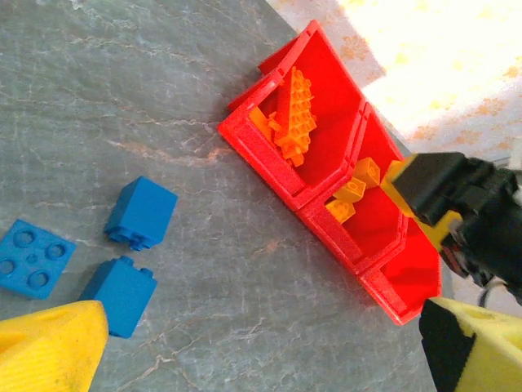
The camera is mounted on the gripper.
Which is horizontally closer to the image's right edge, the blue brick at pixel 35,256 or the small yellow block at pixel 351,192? The small yellow block
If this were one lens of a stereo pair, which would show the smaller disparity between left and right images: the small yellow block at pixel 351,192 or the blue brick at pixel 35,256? The small yellow block
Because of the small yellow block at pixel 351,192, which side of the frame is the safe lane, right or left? Left
